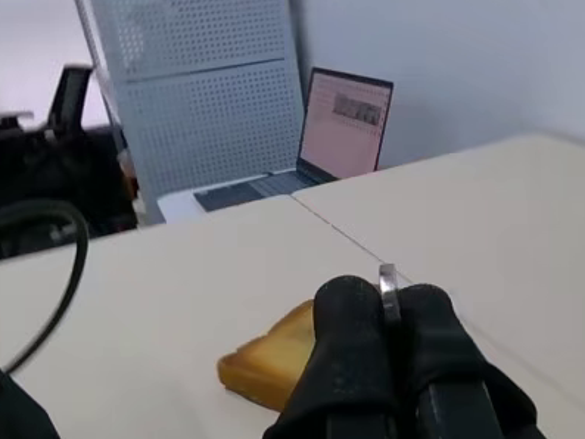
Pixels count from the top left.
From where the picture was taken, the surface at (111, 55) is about 145.1 centimetres away.
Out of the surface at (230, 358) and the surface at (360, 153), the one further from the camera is the surface at (360, 153).
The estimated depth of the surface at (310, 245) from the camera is 57.3 centimetres.
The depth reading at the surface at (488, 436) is 5.9 centimetres.
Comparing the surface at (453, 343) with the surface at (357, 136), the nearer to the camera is the surface at (453, 343).
